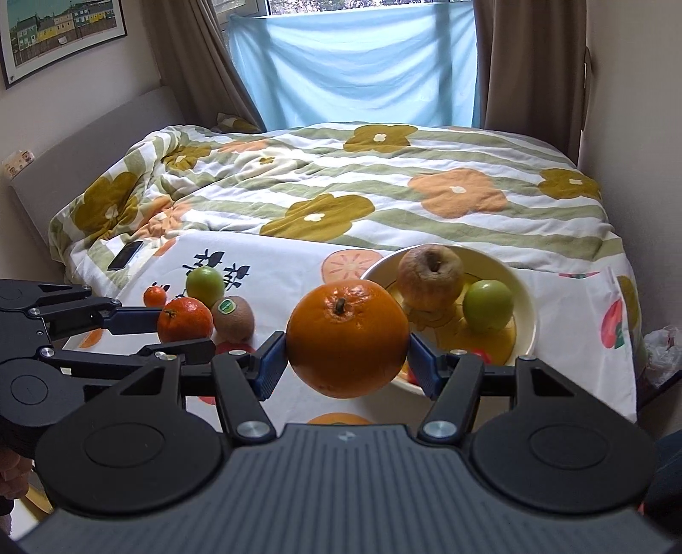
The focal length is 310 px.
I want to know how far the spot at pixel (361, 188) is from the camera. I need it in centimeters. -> About 91.7 centimetres.
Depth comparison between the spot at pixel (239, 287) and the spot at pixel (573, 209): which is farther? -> The spot at pixel (573, 209).
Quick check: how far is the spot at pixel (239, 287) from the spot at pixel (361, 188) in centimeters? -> About 58.9 centimetres.
